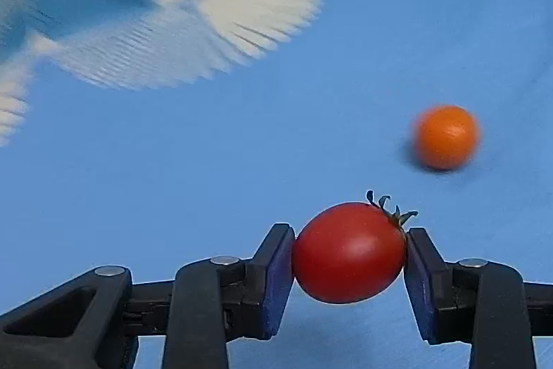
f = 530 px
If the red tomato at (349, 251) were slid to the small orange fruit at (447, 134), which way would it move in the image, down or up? Up
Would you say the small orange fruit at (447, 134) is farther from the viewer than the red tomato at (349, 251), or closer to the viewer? Farther
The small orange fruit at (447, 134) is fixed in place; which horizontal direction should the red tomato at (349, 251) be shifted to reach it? Right
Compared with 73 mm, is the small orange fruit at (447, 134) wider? No
